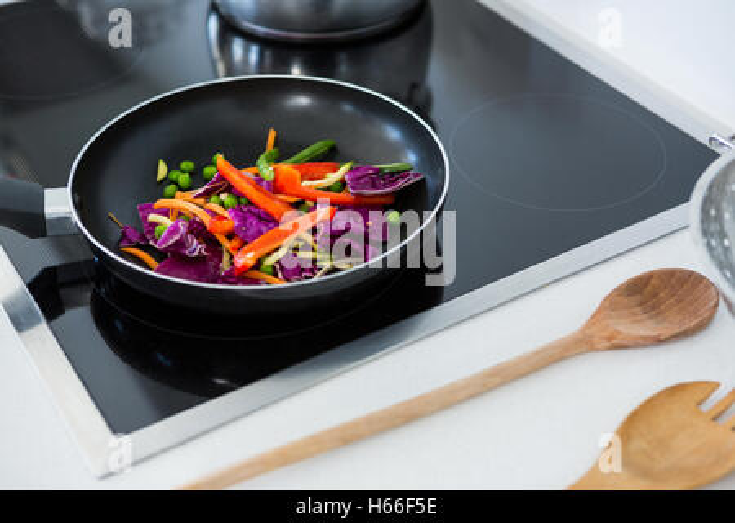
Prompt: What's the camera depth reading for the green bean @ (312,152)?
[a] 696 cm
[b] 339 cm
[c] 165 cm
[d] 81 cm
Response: d

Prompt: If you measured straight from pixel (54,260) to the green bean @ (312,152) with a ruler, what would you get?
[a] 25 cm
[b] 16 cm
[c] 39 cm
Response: b

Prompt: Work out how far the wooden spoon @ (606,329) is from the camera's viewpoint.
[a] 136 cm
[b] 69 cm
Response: b

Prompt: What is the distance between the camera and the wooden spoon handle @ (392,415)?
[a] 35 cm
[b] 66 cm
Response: b

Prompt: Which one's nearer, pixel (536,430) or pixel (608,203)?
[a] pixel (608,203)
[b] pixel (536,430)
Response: b

